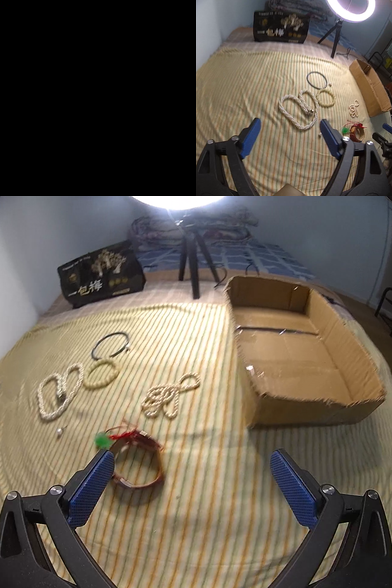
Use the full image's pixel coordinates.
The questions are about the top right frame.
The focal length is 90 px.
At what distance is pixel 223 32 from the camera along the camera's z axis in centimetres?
26.1

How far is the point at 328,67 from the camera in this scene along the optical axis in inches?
12.91

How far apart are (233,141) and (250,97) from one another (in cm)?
15.7

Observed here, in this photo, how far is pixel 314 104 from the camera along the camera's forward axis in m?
0.237

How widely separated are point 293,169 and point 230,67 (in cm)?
32.1

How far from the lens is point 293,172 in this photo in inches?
5.78

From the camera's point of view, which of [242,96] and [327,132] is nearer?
[327,132]

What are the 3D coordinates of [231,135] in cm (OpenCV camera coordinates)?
(-13.0, 8.1, 15.0)

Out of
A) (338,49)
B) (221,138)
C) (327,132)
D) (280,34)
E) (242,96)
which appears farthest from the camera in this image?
(338,49)

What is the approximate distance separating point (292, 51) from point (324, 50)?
19.0 centimetres

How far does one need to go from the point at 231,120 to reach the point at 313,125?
0.187 meters

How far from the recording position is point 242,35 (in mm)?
338

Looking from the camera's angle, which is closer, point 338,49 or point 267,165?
point 267,165

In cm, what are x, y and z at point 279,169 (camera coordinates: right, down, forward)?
(-2.6, 14.5, 14.4)

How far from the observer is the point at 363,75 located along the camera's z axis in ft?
0.911

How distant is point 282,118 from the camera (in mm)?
198

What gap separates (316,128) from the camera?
0.674ft
